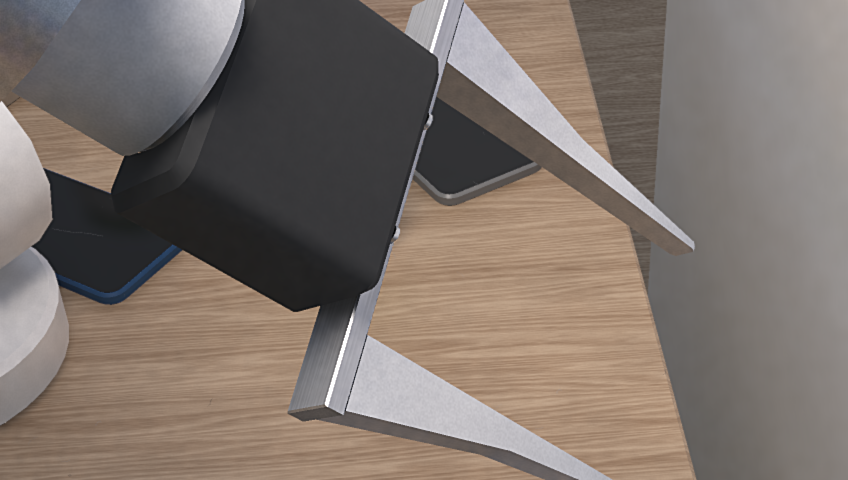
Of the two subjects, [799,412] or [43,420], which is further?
[799,412]

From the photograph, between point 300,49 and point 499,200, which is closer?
point 300,49

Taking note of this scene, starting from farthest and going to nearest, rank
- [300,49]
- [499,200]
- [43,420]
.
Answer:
[499,200] → [43,420] → [300,49]

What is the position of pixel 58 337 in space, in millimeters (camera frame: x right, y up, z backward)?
(-185, -49, -726)

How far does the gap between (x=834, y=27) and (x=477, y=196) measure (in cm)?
22.5

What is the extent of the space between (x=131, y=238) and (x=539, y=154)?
43.0 cm

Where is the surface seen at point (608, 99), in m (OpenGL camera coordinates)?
(0.326, 0.248, -2.534)

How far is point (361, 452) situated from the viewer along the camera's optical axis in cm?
67.9

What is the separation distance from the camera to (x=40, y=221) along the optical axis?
2.313 feet

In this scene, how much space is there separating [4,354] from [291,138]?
40.2 centimetres

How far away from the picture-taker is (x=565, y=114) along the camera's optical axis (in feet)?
2.940

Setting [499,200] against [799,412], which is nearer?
[499,200]

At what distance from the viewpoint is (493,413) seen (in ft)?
1.246

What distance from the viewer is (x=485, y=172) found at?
0.838 meters

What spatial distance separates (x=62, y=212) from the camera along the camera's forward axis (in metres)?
0.826

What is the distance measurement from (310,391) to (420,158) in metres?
0.508

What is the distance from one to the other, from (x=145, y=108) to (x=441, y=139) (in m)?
0.551

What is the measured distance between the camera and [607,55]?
2650 millimetres

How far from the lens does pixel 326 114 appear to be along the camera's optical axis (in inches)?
13.65

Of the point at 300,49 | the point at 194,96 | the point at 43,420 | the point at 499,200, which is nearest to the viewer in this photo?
the point at 194,96

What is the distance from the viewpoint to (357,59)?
1.170ft

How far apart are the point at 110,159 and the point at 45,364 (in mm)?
200

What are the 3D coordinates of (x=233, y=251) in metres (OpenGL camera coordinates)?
(-0.046, -0.003, -0.344)
